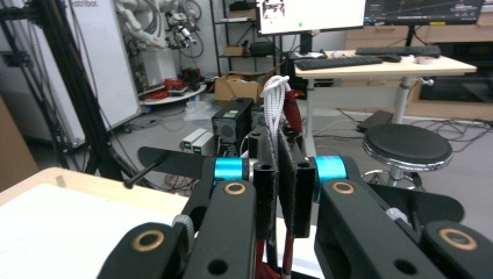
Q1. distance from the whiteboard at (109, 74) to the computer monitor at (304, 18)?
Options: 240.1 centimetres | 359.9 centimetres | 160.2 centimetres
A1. 160.2 centimetres

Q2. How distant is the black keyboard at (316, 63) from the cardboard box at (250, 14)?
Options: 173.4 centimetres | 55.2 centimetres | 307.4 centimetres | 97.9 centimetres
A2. 173.4 centimetres

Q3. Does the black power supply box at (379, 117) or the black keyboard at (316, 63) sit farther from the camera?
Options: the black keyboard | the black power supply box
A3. the black power supply box

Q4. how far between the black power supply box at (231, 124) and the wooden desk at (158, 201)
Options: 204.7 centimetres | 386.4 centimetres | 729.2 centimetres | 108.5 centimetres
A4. 108.5 centimetres

